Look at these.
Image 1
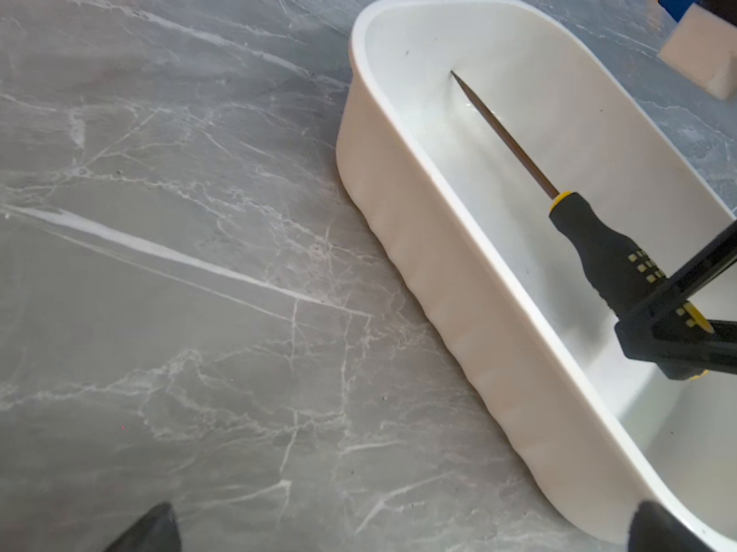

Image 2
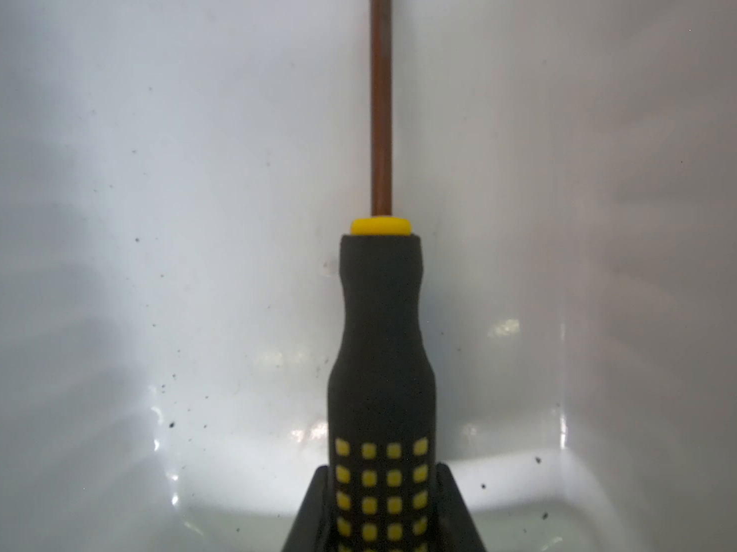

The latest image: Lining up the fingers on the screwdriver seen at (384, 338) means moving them 0 cm to the left and 4 cm up.
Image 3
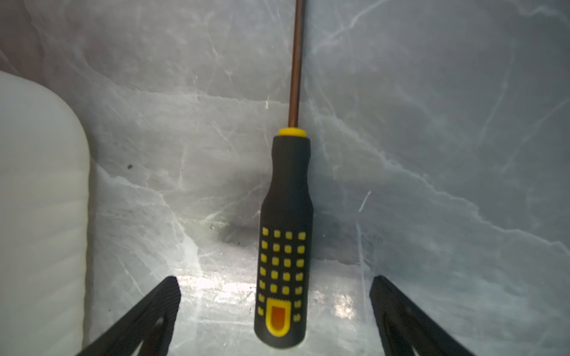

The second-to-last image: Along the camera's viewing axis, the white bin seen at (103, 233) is 10 cm out.
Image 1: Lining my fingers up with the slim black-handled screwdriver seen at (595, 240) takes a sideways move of 9 cm to the right.
